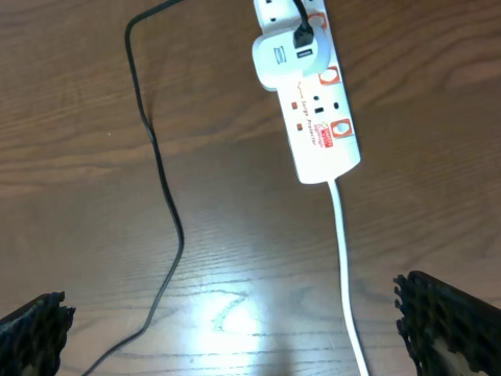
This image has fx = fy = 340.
Prompt: Fingertips: closer than 500 mm to the narrow white red-marked power strip at pixel 312,94? (yes/no)
Response: yes

